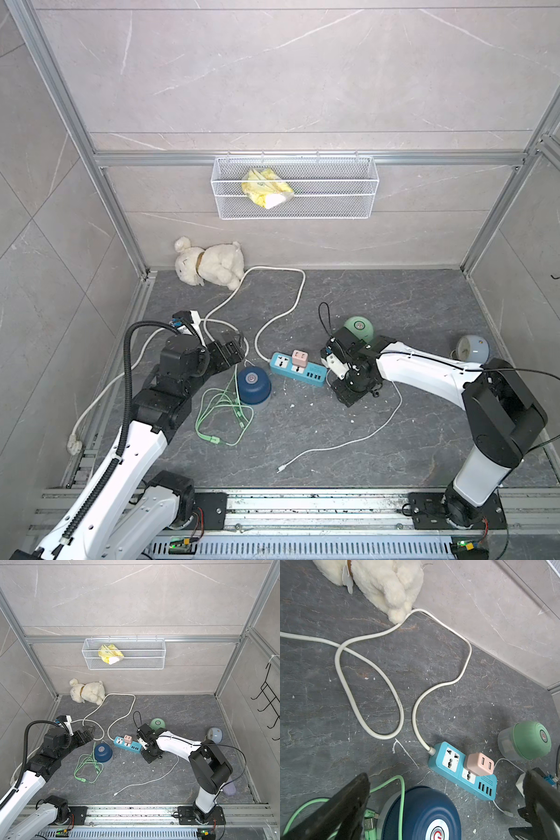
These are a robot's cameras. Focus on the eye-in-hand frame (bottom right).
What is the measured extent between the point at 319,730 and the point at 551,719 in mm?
810

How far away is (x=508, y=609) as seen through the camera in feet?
1.498

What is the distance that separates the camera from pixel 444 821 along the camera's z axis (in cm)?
18.1

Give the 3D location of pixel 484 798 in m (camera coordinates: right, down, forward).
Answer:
(0.139, 0.196, 0.321)

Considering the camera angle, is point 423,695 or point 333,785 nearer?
point 333,785

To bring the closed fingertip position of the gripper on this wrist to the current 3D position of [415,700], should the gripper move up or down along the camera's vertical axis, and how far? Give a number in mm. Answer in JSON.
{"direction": "up", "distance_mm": 47}

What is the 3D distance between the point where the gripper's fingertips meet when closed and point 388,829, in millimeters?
147

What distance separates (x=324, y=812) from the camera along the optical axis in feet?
0.253

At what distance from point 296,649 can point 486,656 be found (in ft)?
1.752

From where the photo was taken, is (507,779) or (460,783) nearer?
(460,783)

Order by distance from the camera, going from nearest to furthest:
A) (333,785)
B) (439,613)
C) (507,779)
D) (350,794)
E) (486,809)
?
1. (350,794)
2. (333,785)
3. (486,809)
4. (507,779)
5. (439,613)

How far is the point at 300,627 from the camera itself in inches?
12.64

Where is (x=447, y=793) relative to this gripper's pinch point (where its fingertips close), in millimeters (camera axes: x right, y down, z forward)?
(39, 126, 216)

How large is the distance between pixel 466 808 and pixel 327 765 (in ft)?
0.861

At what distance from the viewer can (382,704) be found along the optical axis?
0.327m

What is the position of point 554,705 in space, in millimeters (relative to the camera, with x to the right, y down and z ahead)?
(657, 25, 669)

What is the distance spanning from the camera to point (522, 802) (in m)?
0.376

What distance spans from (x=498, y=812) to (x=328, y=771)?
348 mm

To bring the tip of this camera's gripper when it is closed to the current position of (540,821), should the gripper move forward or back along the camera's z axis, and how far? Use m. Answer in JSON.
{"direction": "back", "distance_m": 0.023}

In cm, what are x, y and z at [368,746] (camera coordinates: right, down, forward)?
(-8.4, 7.3, 29.0)

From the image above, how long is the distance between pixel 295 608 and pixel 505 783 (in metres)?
0.576

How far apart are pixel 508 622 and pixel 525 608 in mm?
61

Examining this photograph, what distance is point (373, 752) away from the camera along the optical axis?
0.289 meters

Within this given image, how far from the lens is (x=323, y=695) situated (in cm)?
29.4

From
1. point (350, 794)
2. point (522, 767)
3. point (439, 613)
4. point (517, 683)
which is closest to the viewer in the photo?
point (350, 794)

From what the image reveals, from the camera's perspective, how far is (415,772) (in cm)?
30.4

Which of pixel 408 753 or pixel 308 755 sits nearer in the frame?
pixel 308 755
